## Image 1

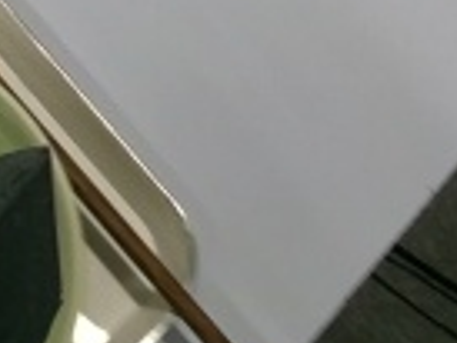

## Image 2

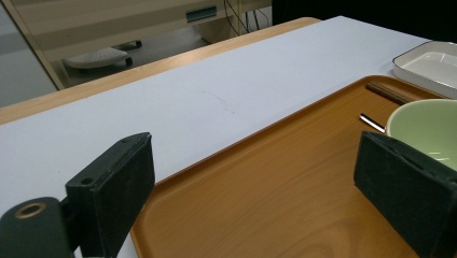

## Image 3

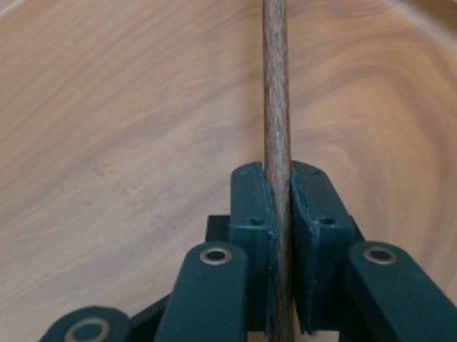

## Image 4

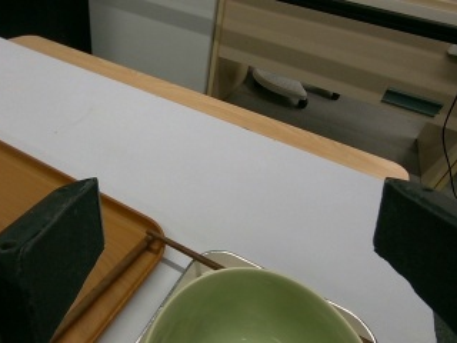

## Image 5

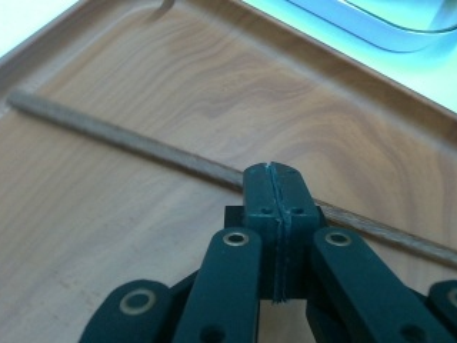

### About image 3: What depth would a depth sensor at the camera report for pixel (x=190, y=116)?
The depth is 126 mm.

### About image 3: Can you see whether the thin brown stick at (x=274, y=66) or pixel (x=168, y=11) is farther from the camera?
It would be pixel (x=168, y=11).

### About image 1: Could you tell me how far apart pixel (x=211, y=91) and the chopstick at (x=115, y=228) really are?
Best guess: 75 mm.

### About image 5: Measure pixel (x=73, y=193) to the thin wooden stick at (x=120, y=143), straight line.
approx 25 mm

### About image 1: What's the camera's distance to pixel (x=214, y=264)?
Looks like 268 mm.

